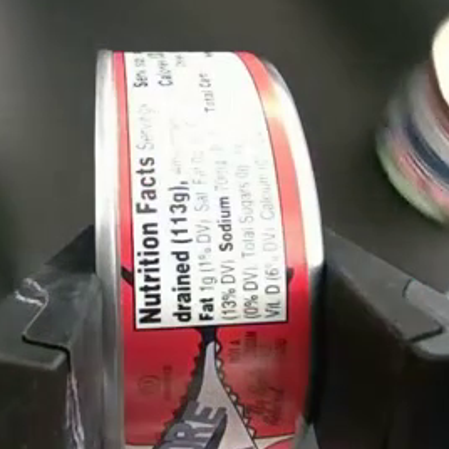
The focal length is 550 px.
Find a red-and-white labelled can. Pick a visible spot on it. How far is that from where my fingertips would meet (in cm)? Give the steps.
Where the fingertips would meet: at (211, 237), depth ≈ 10.9 cm
Red-and-white labelled can: at (211, 252), depth ≈ 7.6 cm
Forward = object depth - fingertip depth = 7.6 - 10.9 = -3.3 cm
Right of the fingertips ≈ -0.3 cm
Down from the fingertips ≈ -0.4 cm
Distance = √(forward² + right² + down²) = √((-3.3)² + (-0.3)² + (-0.4)²) = 3.3 cm
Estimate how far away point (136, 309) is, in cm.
7.4
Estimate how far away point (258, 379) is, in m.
0.077
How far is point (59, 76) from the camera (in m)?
0.320
